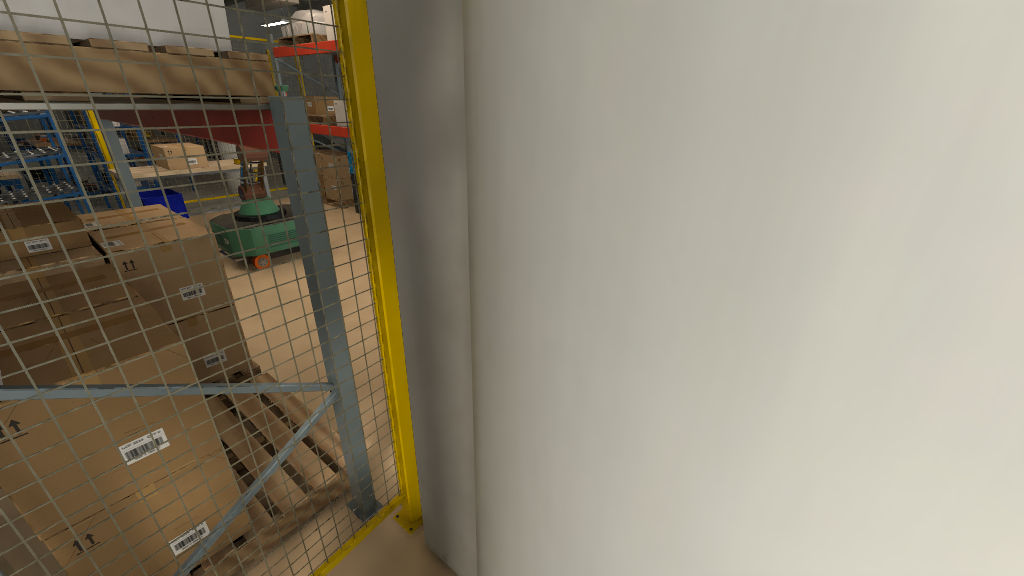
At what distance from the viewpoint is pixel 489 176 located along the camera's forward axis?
0.680ft

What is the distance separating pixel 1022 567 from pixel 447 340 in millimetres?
1006

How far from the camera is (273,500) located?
5.397 feet

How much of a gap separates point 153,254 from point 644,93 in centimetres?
253.7

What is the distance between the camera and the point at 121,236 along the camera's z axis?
2022mm

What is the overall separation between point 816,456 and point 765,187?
86mm

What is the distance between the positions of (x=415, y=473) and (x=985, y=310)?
1757 millimetres

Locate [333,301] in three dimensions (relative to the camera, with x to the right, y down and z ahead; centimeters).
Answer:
(-58.7, 4.4, 133.0)

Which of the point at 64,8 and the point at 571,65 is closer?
the point at 571,65

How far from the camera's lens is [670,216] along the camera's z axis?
0.422 ft

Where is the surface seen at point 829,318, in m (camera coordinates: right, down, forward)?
(0.088, 0.008, 0.113)

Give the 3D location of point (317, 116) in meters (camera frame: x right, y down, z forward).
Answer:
(-3.007, -2.651, 6.249)

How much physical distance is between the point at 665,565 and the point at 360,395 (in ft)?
8.217

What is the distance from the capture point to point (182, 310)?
2.098 metres

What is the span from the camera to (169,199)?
15.851 feet

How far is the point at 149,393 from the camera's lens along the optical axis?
40.18 inches

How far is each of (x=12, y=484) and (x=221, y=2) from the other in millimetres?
1314

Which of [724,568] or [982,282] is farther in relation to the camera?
[724,568]

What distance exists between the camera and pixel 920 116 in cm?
9.0

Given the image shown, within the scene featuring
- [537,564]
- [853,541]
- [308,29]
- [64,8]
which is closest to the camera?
[853,541]

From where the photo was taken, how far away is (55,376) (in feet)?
3.350

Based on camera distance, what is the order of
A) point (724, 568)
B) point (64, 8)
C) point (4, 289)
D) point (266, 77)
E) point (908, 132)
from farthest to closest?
point (4, 289) → point (266, 77) → point (64, 8) → point (724, 568) → point (908, 132)

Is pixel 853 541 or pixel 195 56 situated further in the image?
pixel 195 56
